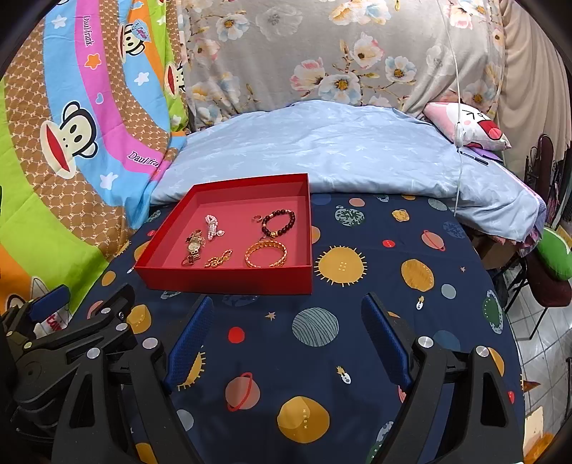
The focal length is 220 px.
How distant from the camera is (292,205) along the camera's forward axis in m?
0.411

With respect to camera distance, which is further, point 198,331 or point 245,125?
point 245,125

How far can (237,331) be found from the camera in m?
0.227

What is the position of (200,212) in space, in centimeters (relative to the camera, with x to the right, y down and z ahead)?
(-17.8, -5.7, 42.8)

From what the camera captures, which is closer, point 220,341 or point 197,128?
point 220,341

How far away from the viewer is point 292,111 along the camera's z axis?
3.174 feet

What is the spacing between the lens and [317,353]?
200mm

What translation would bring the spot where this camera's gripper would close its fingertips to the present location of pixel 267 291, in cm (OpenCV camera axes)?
(-2.5, 2.3, 12.5)

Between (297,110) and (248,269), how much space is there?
999mm

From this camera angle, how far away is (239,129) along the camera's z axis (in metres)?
0.849

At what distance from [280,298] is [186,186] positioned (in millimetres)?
353

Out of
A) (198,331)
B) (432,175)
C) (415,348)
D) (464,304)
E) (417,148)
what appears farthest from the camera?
(417,148)

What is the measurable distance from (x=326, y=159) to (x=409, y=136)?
0.473 m

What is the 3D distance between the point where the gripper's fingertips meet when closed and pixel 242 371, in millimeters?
123

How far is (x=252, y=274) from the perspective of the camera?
236 millimetres

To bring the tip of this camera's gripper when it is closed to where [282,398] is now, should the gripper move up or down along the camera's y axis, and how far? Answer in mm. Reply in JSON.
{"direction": "down", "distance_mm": 110}

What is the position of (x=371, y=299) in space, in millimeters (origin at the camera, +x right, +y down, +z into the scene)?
(42, 29, 101)

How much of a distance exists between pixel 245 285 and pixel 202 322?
155 millimetres

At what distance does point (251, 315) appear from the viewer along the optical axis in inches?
9.47

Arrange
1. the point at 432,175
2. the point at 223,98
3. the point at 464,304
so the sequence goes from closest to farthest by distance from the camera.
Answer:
the point at 464,304 < the point at 432,175 < the point at 223,98

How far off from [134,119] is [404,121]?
114.6 centimetres

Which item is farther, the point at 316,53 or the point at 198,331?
the point at 316,53

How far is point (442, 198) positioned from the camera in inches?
15.80

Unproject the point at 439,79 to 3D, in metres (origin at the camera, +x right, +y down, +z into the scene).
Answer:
(0.751, -0.799, 0.674)

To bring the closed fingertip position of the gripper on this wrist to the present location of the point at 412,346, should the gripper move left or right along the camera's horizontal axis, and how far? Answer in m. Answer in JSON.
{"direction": "right", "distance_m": 0.047}

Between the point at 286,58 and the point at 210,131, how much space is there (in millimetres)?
522

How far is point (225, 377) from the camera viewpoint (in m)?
0.186
